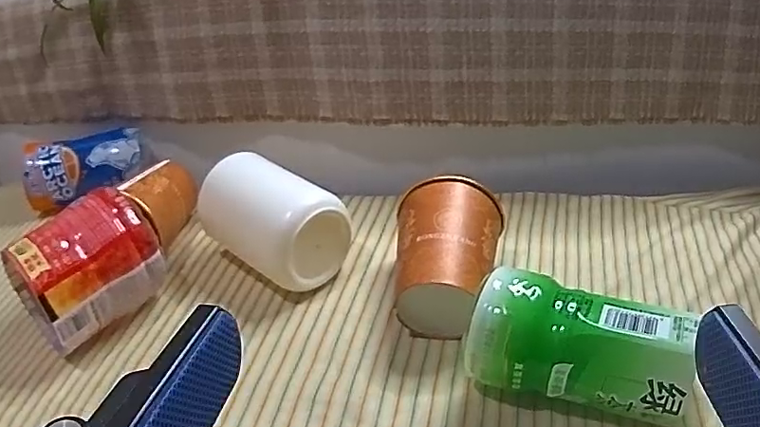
Prompt: Would the left-right distance between the orange paper cup at (447, 266) and the green cup at (580, 348) start shrinking if the orange paper cup at (447, 266) rolled toward the right of the picture?
A) no B) yes
Response: B) yes

Prompt: Trimming the picture from its right side, which would disappear sooner: the green cup at (580, 348) or the orange paper cup at (447, 266)?
A) the orange paper cup B) the green cup
Response: B) the green cup

